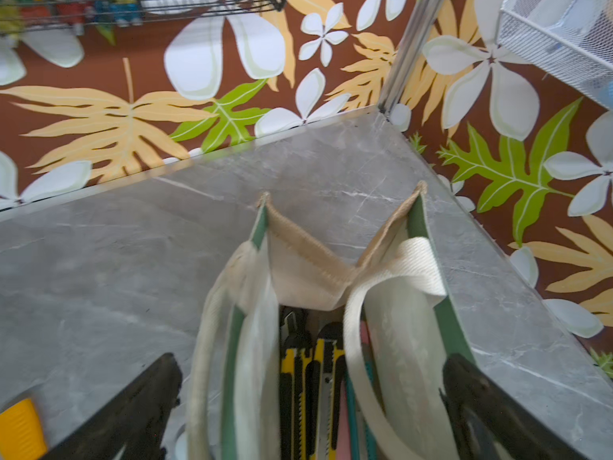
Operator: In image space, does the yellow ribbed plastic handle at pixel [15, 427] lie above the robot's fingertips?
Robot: no
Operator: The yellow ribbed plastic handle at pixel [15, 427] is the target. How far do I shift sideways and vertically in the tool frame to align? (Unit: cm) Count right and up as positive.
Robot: -30.0, -21.3
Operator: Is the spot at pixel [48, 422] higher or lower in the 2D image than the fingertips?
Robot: lower
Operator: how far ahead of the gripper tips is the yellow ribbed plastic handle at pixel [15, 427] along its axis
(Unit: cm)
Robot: 9.1
